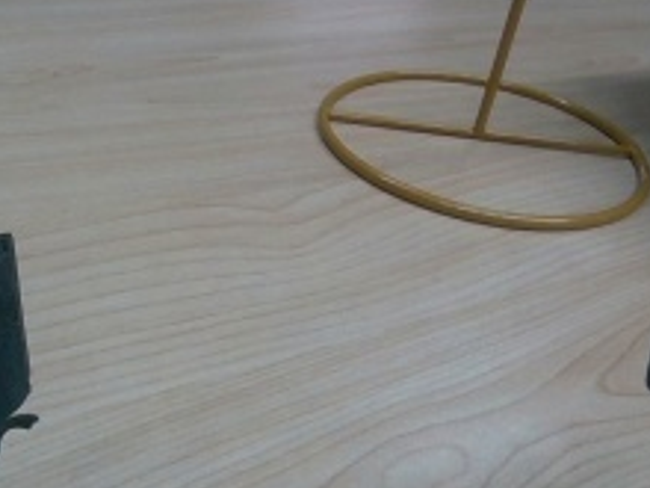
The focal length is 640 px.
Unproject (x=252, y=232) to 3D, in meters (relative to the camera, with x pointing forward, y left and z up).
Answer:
(0.237, 0.027, 0.004)

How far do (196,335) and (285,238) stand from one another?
6.1cm

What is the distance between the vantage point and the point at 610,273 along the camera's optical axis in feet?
0.80

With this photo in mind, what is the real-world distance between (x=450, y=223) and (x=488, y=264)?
27mm

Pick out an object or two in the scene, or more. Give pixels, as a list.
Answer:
- wire stand (488, 164)

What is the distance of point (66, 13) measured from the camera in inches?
16.39

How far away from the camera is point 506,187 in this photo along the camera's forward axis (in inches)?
11.32

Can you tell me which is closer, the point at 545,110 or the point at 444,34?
the point at 545,110

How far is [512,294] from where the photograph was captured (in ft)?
0.74

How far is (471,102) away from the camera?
365mm

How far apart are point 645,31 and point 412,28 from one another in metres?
0.21

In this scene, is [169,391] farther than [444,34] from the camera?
No

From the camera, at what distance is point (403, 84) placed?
0.38m

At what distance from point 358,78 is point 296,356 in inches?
8.51

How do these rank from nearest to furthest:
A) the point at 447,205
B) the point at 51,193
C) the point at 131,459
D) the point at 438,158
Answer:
the point at 131,459 < the point at 51,193 < the point at 447,205 < the point at 438,158

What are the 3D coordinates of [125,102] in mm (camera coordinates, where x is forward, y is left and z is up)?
(315, 100, 71)

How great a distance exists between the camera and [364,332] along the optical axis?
201mm

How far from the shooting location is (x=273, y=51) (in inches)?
15.62
